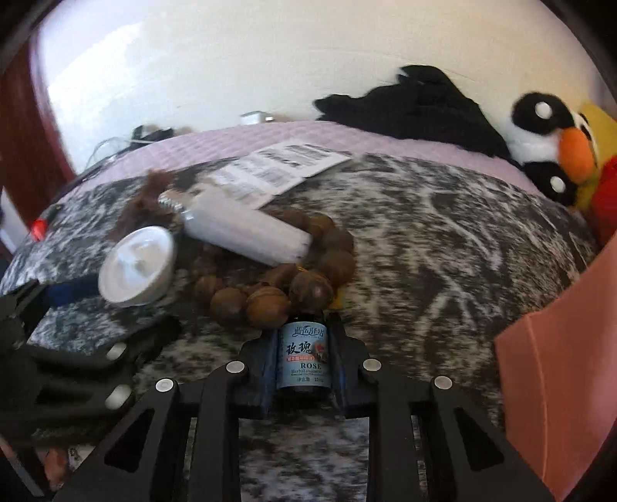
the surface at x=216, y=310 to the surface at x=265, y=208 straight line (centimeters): 10
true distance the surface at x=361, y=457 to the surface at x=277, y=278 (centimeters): 10
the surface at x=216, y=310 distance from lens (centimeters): 11
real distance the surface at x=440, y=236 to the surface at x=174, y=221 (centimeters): 22
